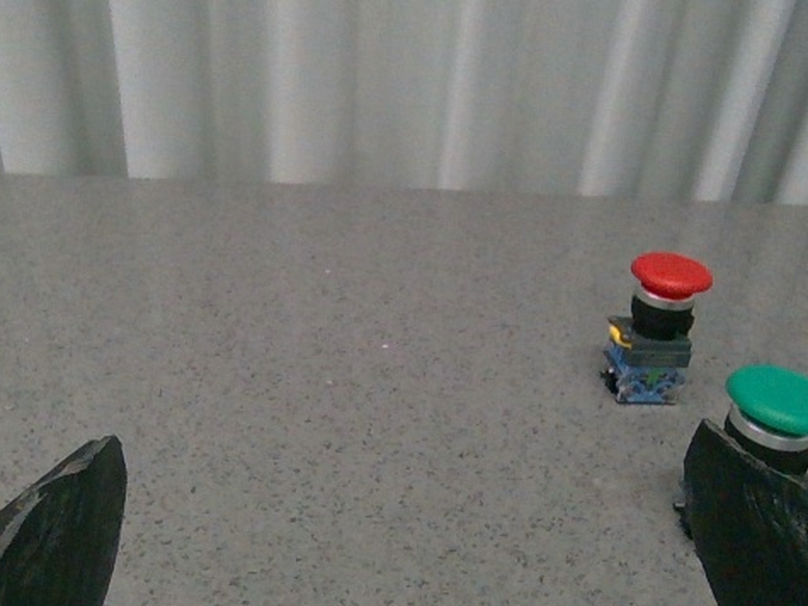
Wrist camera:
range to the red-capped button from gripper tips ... 286 millimeters
